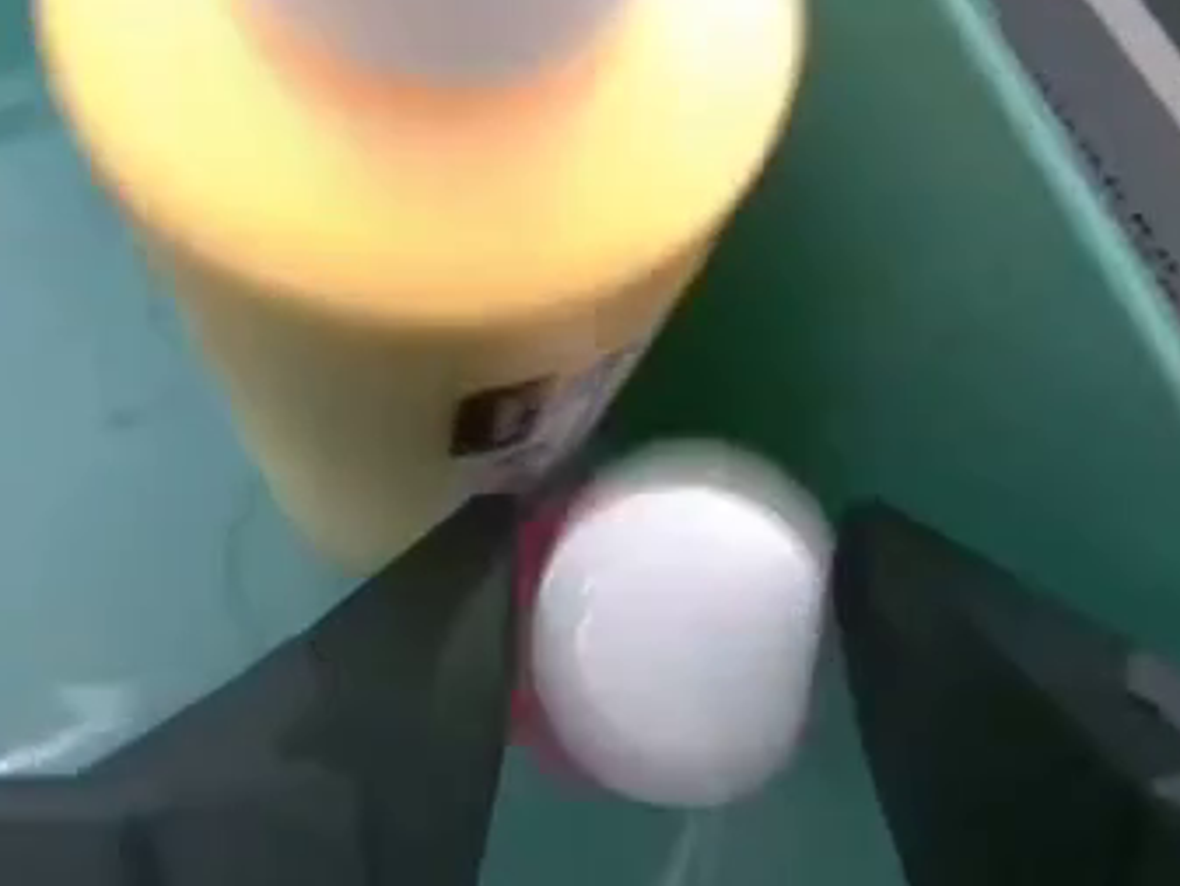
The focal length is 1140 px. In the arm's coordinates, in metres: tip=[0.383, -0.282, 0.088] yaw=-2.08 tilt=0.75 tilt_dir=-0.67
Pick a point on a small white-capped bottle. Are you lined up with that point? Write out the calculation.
Small white-capped bottle: at (674, 625)
Spot straight below the gripper: (697, 567)
Offset right in the image ≈ -0.005 m
Offset up in the image ≈ -0.007 m
Image right, in the arm's axes = (cos(yaw), sin(yaw)) = (cos(-2.08), sin(-2.08)) = (-0.487, -0.873)
Image up, in the arm's axes = (-sin(yaw), cos(yaw)) = (0.873, -0.487)
Move = offset right × image right + offset up × image up = -0.005 × (-0.487, -0.873) + (-0.007) × (0.873, -0.487) = (-0.004, 0.008) m
Target = tip + move = (0.383, -0.282) + (-0.004, 0.008) = (0.379, -0.274) m
Length of the move = √((-0.004)² + 0.008²) = 0.009 m
Lined up (within 0.02 m)? 0.009 < 0.02, so yes
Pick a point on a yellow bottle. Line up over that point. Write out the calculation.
Yellow bottle: at (418, 155)
Spot straight below the gripper: (697, 567)
Offset right in the image ≈ -0.028 m
Offset up in the image ≈ 0.013 m
Image right, in the arm's axes = (cos(yaw), sin(yaw)) = (cos(-2.08), sin(-2.08)) = (-0.487, -0.873)
Image up, in the arm's axes = (-sin(yaw), cos(yaw)) = (0.873, -0.487)
Move = offset right × image right + offset up × image up = -0.028 × (-0.487, -0.873) + 0.013 × (0.873, -0.487) = (0.025, 0.018) m
Target = tip + move = (0.383, -0.282) + (0.025, 0.018) = (0.408, -0.264) m
Length of the move = √(0.025² + 0.018²) = 0.031 m
Lined up before the move (within 0.02 m)? 0.031 ≥ 0.02, so no
